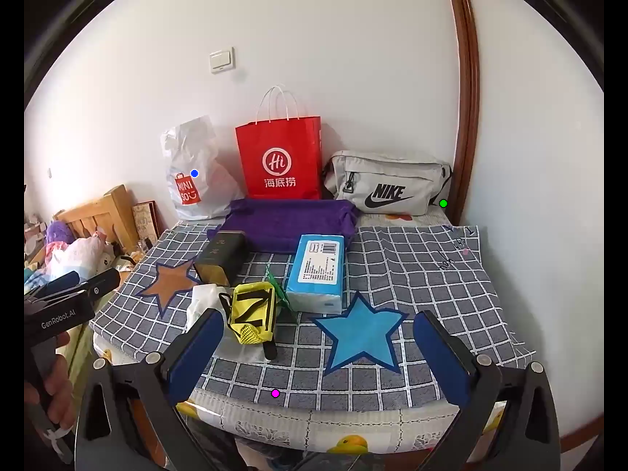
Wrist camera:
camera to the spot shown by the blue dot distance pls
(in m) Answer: About 0.539 meters
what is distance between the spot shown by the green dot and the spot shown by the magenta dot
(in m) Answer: About 0.825 meters
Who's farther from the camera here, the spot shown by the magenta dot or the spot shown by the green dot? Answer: The spot shown by the green dot
